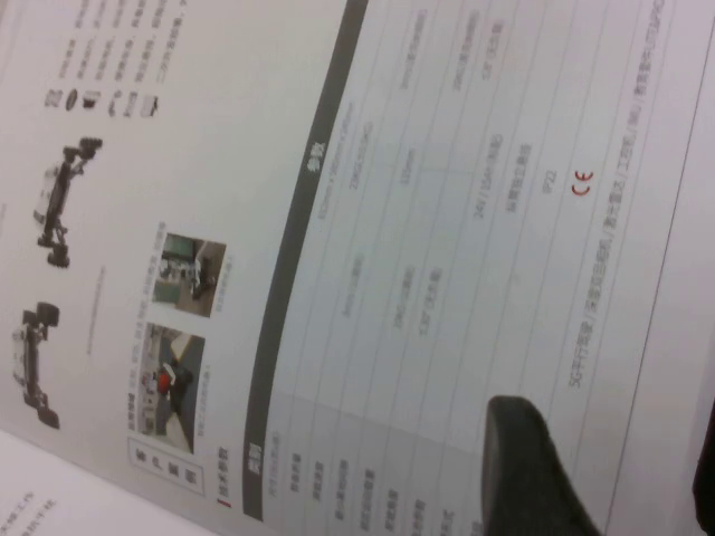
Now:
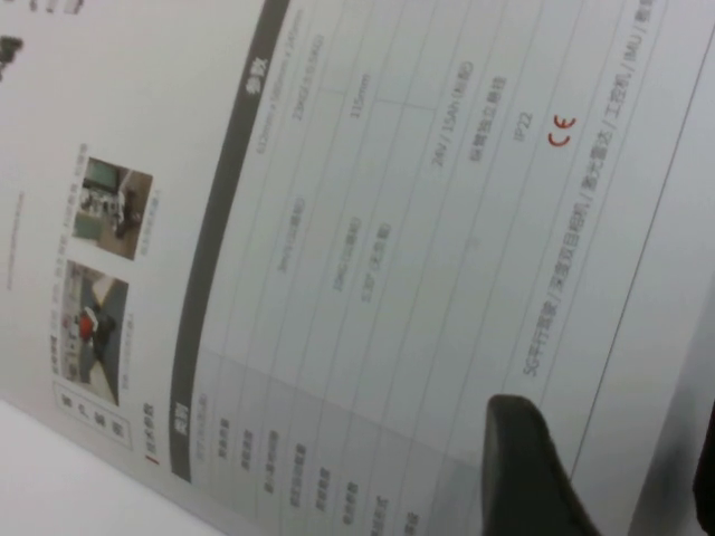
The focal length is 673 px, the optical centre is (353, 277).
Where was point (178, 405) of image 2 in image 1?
[251, 446]
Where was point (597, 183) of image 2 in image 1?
[616, 222]
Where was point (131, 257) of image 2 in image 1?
[207, 315]
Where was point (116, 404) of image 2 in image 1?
[191, 452]
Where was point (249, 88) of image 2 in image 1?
[310, 167]
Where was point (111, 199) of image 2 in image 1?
[188, 266]
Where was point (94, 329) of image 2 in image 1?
[172, 383]
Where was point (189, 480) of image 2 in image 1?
[260, 518]
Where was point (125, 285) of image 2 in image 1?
[202, 340]
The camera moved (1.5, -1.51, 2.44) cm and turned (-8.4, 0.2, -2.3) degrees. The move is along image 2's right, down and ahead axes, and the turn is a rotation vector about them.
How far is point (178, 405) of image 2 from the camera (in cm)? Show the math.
Same point in image 1: (251, 446)
Lens distortion: small
Corrected for the turn = (251, 446) rotated by (8.4, -0.2, 2.3) degrees = (247, 340)
Parallax in x = 247 − 178 = 69 px
Pixels from centre = 247 − 353 = -106 px
Depth = (focal length × move right − pixels from centre × move ahead) ÷ parallax = (673 × 1.5 − (-106) × 2.44) ÷ 69 = (1009.5 − (-258.64)) ÷ 69 = 1268.14 ÷ 69 = 18.4 cm
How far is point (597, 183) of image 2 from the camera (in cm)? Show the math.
Same point in image 1: (616, 222)
Lens distortion: small
Corrected for the turn = (616, 222) rotated by (8.4, -0.2, 2.3) degrees = (623, 132)
Parallax in y = 132 − 183 = -51 px
Pixels from centre = 132 − 277 = -145 px
Depth = (focal length × move down − pixels from centre × move ahead) ÷ parallax = (673 × (-1.51) − (-145) × 2.44) ÷ (-51) = (-1016.23 − (-353.8)) ÷ (-51) = -662.43 ÷ (-51) = 13.0 cm
